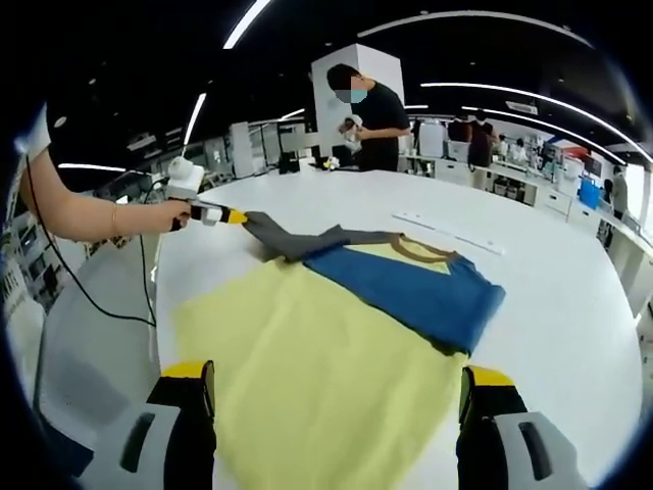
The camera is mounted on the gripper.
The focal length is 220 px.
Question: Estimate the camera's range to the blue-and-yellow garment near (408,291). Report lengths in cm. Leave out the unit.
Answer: 28.4

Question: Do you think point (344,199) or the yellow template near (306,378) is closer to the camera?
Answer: yellow template near (306,378)

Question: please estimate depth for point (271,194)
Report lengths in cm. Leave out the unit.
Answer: 89.0

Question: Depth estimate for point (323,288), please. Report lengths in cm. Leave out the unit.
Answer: 31.0

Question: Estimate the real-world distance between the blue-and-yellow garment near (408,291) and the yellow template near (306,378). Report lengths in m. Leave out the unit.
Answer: 0.176

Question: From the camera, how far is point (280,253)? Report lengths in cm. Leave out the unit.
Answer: 40.3

